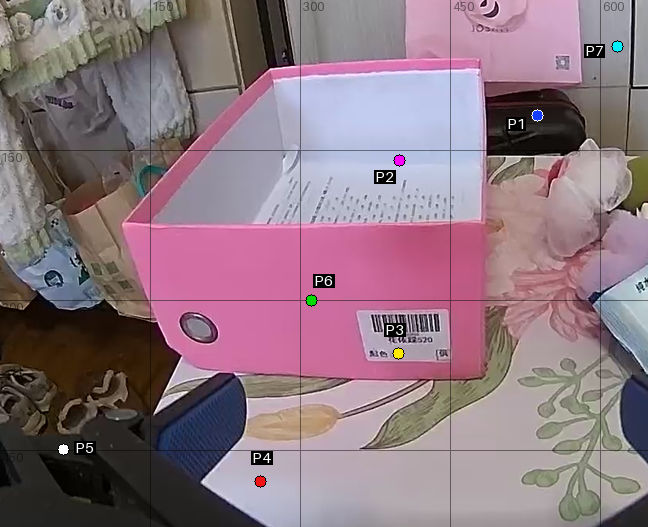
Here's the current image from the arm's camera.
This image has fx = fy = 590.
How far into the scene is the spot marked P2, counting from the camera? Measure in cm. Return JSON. {"result_cm": 56}
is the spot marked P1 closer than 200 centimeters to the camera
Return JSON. {"result": true}
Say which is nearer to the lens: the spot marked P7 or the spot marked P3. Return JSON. {"result": "spot marked P3"}
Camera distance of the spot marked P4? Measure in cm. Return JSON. {"result_cm": 30}
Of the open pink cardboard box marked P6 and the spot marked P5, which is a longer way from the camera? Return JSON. {"result": "open pink cardboard box marked P6"}
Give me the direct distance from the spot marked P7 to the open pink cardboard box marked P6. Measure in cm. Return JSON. {"result_cm": 104}
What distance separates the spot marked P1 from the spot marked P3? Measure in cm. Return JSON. {"result_cm": 78}
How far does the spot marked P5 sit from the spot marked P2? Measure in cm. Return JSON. {"result_cm": 50}
